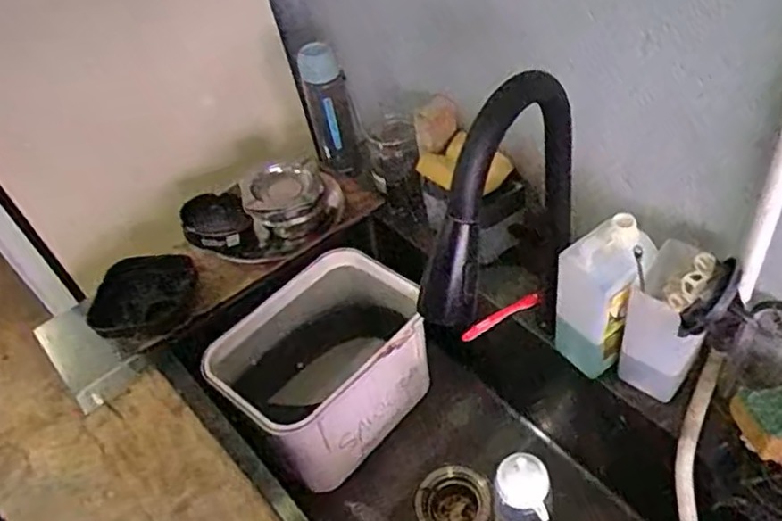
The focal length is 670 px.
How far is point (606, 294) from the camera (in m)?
0.738
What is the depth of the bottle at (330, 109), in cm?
107.6
